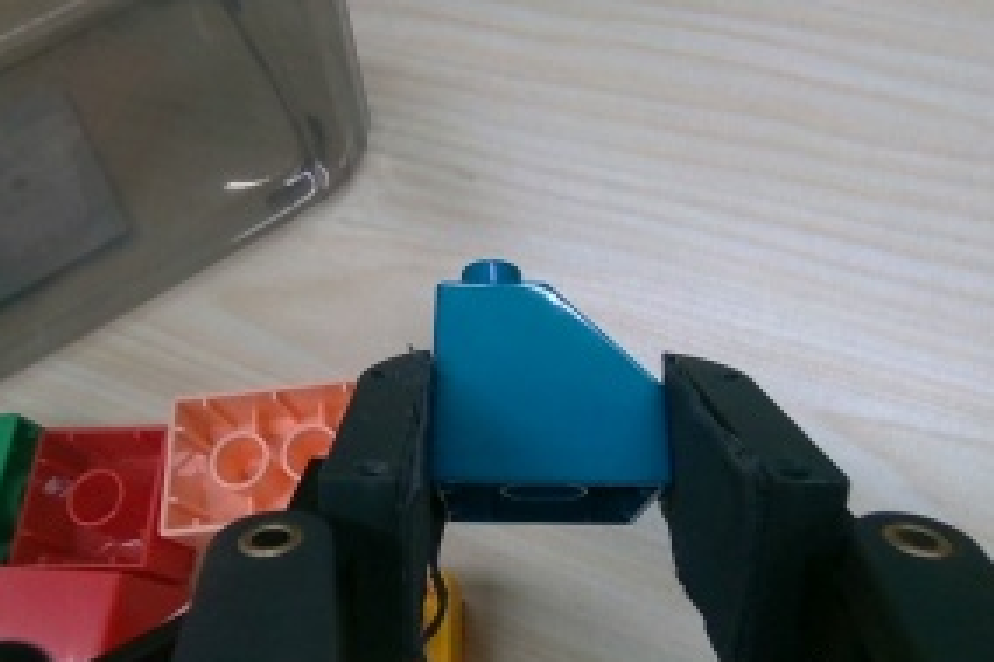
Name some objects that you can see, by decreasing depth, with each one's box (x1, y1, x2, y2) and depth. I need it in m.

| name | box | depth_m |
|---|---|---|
| red toy block | [10, 427, 196, 581] | 0.171 |
| red toy block | [161, 382, 354, 546] | 0.170 |

